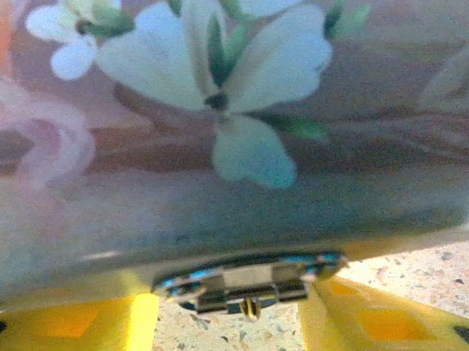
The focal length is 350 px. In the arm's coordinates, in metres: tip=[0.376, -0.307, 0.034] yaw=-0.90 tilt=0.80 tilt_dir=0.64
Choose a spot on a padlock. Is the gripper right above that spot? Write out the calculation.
Padlock: pixel (250, 288)
Spot straight below the gripper: (227, 288)
Offset right in the image ≈ 0.003 m
Offset up in the image ≈ 0.001 m
Image right, in the arm's axes = (cos(yaw), sin(yaw)) = (cos(-0.90), sin(-0.90)) = (0.622, -0.783)
Image up, in the arm's axes = (-sin(yaw), cos(yaw)) = (0.783, 0.622)
Move = offset right × image right + offset up × image up = 0.003 × (0.622, -0.783) + 0.001 × (0.783, 0.622) = (0.003, -0.002) m
Target = tip + move = (0.376, -0.307) + (0.003, -0.002) = (0.379, -0.309) m
Distance to move = √(0.003² + (-0.002)²) = 0.004 m
Lined up (within 0.02 m)? 0.004 < 0.02, so yes
